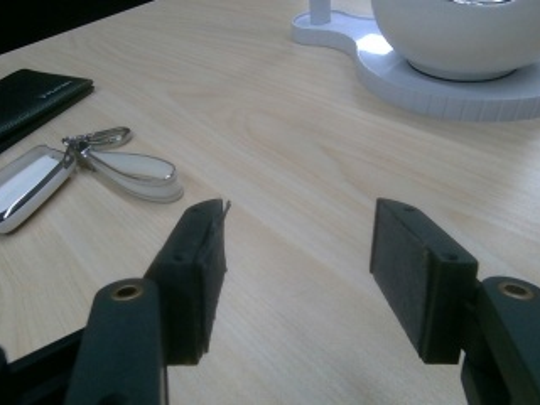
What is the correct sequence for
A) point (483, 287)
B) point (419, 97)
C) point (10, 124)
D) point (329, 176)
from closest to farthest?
point (483, 287) → point (329, 176) → point (419, 97) → point (10, 124)

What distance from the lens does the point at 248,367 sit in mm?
138

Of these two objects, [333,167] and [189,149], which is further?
[189,149]

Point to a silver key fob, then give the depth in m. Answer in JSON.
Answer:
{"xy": [14, 191], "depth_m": 0.213}

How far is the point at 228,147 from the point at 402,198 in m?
0.11

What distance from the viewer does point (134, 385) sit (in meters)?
0.05

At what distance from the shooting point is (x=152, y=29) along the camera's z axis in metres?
0.44

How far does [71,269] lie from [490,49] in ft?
0.83

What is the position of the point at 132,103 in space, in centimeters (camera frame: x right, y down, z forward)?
(-11.6, -8.3, 30.7)

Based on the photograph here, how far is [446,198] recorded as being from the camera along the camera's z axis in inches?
7.45

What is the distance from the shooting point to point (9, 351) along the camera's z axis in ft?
0.50

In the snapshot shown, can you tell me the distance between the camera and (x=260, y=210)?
198 millimetres

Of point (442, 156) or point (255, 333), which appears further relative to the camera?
point (442, 156)

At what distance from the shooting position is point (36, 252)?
0.19 meters

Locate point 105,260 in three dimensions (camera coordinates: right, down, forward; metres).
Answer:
(-0.083, 0.030, 0.185)

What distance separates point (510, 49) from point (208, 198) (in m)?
0.19

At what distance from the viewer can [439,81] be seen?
0.814 feet

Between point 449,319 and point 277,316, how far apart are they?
0.09m

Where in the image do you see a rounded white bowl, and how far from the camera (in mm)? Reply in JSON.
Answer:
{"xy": [481, 32], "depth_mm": 199}
